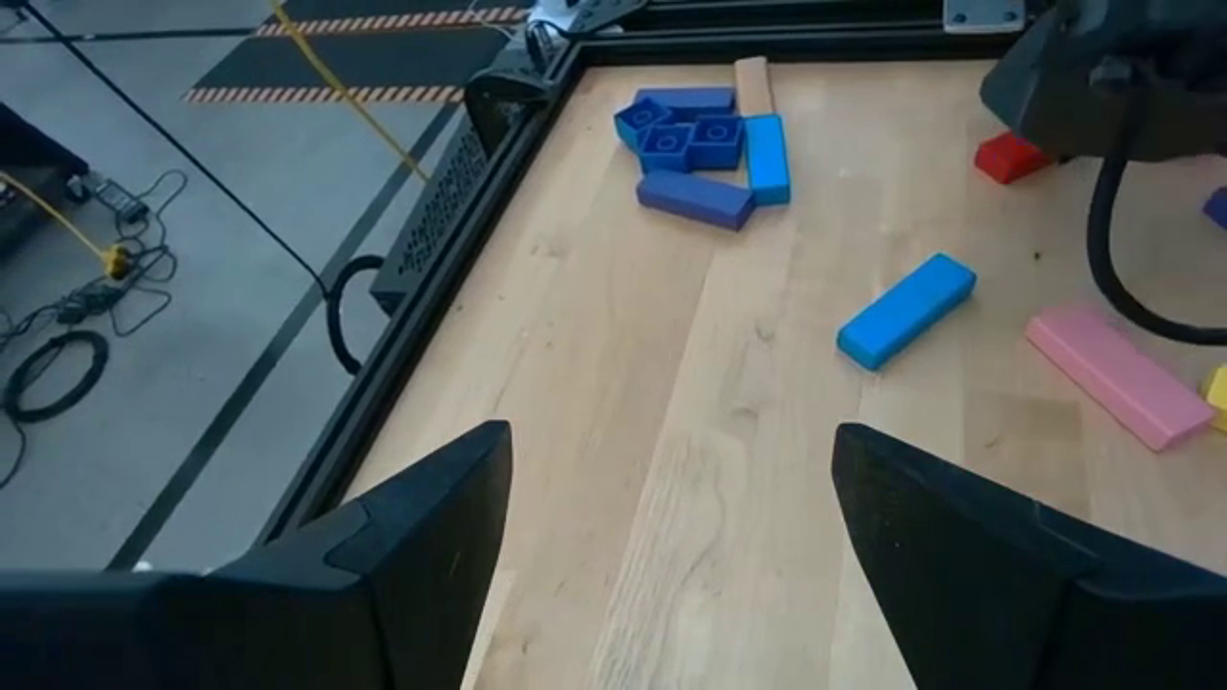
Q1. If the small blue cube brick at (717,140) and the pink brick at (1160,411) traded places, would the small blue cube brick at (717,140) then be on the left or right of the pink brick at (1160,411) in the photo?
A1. right

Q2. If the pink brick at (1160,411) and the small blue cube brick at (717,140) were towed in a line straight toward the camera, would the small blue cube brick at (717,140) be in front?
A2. no

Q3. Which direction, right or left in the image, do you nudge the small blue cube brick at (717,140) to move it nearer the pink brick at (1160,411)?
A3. right

